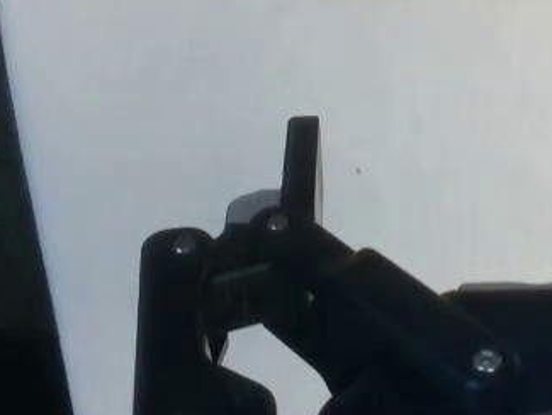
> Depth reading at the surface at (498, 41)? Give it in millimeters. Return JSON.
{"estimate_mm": 504}
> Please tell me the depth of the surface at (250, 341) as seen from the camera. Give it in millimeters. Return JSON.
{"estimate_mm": 632}
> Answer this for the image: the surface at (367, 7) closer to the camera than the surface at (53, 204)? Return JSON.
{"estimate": true}
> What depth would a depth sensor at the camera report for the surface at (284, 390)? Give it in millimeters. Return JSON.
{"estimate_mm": 647}
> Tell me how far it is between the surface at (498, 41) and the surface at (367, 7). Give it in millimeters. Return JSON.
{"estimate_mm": 66}
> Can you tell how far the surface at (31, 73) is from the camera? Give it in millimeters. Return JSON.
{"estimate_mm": 560}
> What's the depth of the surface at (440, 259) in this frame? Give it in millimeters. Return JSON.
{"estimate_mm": 576}
